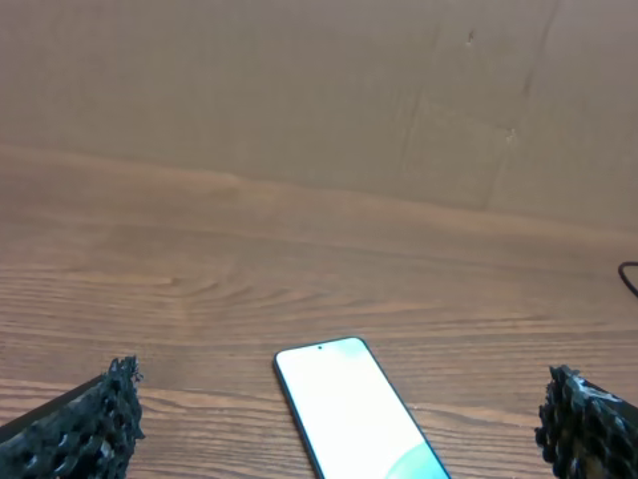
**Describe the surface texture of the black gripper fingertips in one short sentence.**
They are covered in small, shiny bumps.

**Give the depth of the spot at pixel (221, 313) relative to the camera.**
36.4 cm

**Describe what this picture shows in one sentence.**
A phone with a bright, pale screen lies on a brown wooden surface between two black gripper fingers, with a plain brownish surface behind and a bit of thin dark cord at the right edge.

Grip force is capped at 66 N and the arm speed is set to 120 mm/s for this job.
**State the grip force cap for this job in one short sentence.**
The grip force is capped at 66 N.

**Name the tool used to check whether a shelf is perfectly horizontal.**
A spirit level

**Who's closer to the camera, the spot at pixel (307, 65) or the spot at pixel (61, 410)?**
the spot at pixel (61, 410)

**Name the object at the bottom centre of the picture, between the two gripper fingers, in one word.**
Smartphone

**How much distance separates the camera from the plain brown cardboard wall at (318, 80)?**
56.1 cm

